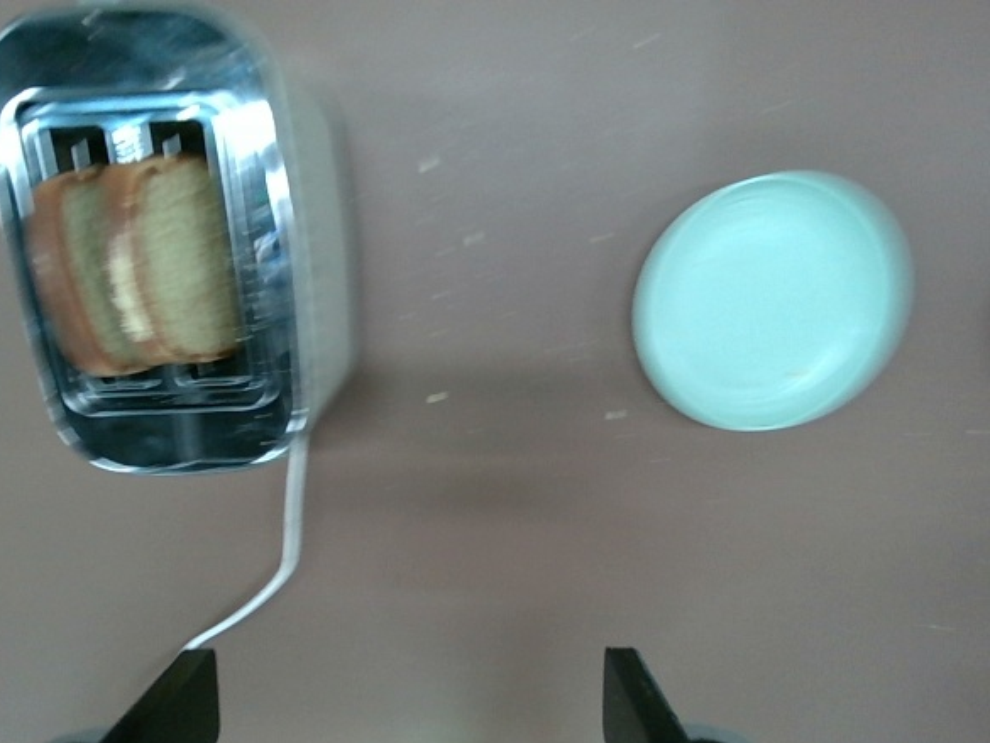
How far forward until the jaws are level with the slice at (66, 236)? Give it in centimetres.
15.7 centimetres
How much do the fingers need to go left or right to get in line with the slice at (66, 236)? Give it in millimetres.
174 millimetres left
